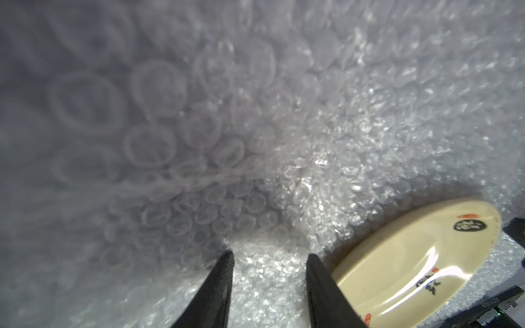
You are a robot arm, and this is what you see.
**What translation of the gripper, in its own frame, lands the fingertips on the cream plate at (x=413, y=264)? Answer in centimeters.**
Right by 12.1 centimeters / down by 4.8 centimeters / forward by 3.4 centimeters

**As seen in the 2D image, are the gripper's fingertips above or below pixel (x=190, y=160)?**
Below

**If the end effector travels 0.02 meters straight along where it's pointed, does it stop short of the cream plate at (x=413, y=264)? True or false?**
True

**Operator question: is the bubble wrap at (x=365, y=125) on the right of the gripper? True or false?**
True

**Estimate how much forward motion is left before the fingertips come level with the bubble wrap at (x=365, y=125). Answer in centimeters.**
Roughly 1.8 centimeters

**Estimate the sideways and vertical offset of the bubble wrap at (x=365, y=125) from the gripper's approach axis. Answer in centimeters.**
Right by 4.6 centimeters / up by 6.4 centimeters

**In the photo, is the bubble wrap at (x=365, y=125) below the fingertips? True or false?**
False

